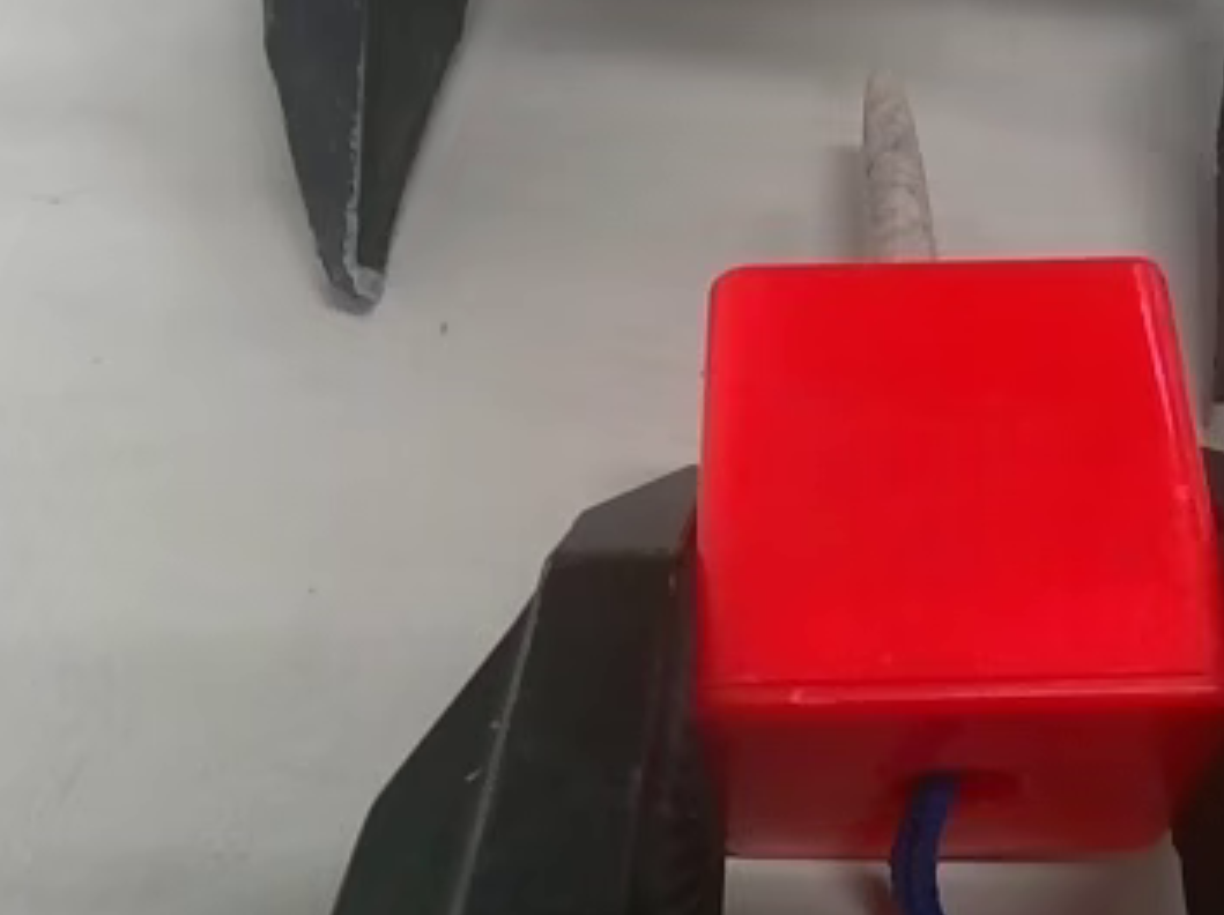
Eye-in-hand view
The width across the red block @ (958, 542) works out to three centimetres.
